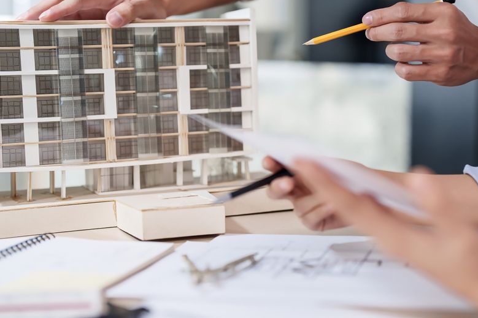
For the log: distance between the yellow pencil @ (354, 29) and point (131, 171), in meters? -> 0.306 meters
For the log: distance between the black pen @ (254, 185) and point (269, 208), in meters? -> 0.231 meters
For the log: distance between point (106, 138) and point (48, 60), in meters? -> 0.107 meters
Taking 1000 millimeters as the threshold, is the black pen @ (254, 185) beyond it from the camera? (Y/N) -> N
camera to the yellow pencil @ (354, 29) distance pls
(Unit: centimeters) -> 104.3 centimeters
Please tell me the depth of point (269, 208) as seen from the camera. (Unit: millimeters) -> 1081 millimeters
